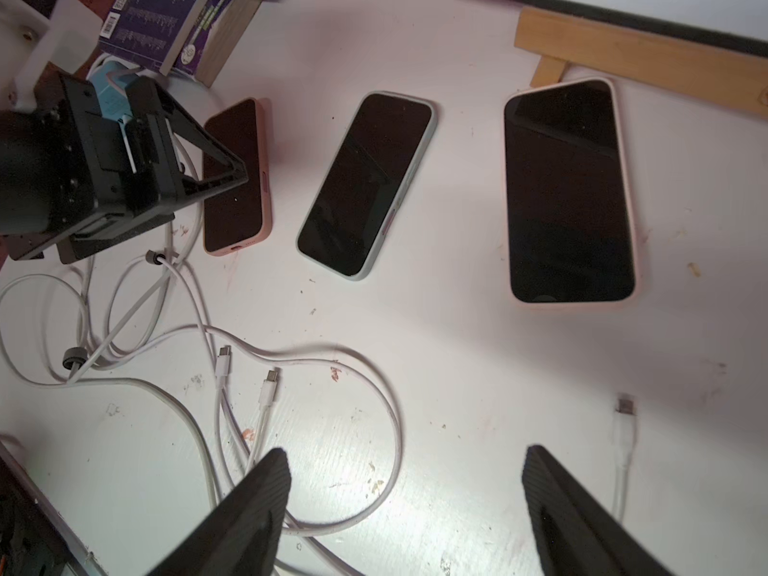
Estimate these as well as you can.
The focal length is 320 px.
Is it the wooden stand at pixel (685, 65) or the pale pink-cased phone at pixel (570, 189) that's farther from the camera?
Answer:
Looks like the pale pink-cased phone.
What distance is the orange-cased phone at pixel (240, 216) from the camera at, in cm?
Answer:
31.1 centimeters or so.
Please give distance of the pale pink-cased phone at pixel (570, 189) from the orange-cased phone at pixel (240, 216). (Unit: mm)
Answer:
Best guess: 284 millimeters.
